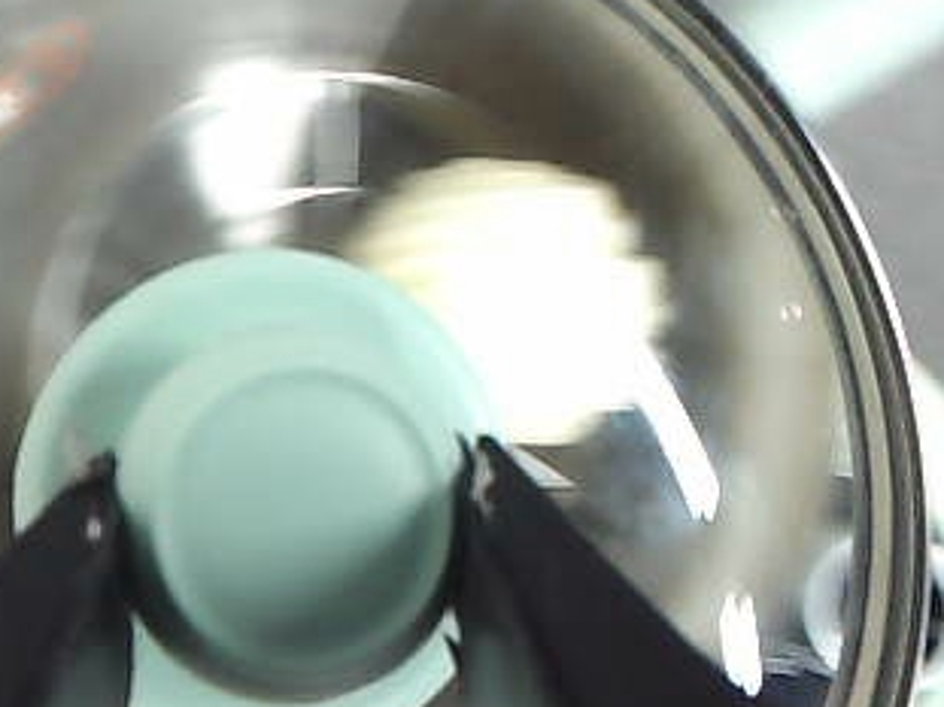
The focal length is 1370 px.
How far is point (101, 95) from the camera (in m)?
0.168
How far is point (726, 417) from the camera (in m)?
0.168
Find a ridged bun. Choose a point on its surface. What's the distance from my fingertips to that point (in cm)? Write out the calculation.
Where the fingertips would meet: pixel (304, 493), depth ≈ 12.3 cm
Ridged bun: pixel (514, 247), depth ≈ 17.0 cm
Forward = object depth − fingertip depth = 17.0 − 12.3 = 4.7 cm
Right of the fingertips ≈ 2.6 cm
Down from the fingertips ≈ -1.9 cm
Total distance = √(forward² + right² + down²) = √(4.7² + 2.6² + (-1.9)²) = 5.7 cm
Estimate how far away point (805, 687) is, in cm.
16.0
